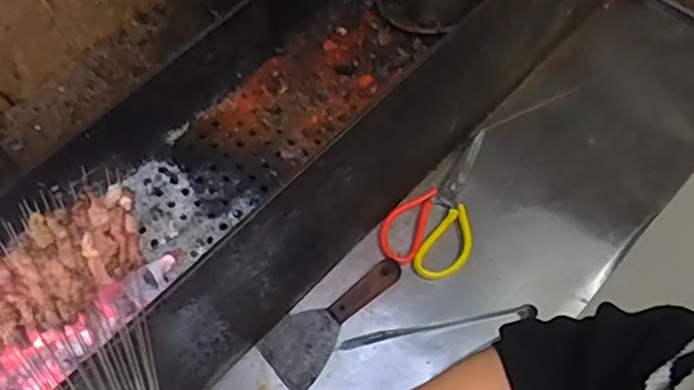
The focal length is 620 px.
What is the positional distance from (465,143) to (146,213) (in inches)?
17.67

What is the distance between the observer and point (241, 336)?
68.0 centimetres

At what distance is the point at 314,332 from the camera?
0.737 metres

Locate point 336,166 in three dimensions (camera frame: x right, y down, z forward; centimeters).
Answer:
(-1.1, -2.6, 60.6)

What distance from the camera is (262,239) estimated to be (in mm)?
578

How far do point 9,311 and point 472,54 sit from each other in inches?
21.65

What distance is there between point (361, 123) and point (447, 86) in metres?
0.186

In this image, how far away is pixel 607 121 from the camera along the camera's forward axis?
1097mm

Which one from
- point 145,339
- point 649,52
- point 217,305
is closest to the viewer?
point 145,339

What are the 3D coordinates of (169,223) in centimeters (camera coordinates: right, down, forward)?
(-18.5, 3.0, 63.9)

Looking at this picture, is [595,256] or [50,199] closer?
[50,199]

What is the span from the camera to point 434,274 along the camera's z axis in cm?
78.8

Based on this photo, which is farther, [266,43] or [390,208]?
[390,208]

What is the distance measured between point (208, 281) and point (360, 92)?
0.297 meters

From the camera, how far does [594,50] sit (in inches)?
41.80

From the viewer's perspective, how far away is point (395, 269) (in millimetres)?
772

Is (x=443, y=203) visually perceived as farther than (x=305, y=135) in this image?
Yes

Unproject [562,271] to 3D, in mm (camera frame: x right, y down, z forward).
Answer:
(268, 97, 791)

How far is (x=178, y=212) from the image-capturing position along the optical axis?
64.5cm

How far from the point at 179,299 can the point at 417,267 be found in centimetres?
36.5

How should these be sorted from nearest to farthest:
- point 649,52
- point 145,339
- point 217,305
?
point 145,339
point 217,305
point 649,52

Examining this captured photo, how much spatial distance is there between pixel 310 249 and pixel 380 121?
6.45 inches

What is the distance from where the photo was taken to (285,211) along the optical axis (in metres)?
0.582
